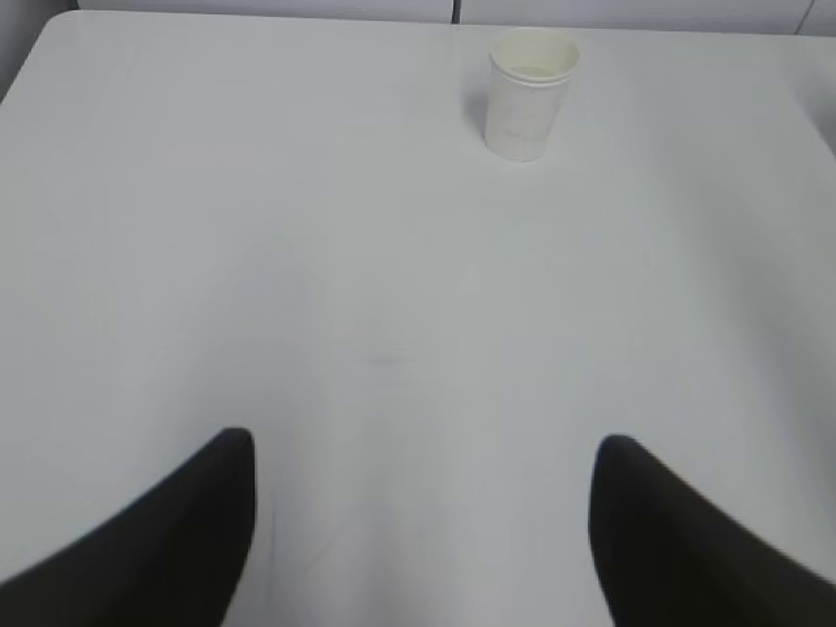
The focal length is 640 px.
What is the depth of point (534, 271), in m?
0.469
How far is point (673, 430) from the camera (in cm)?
39.4
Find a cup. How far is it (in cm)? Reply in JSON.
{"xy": [532, 59], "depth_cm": 53.2}
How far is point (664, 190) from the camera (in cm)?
53.4
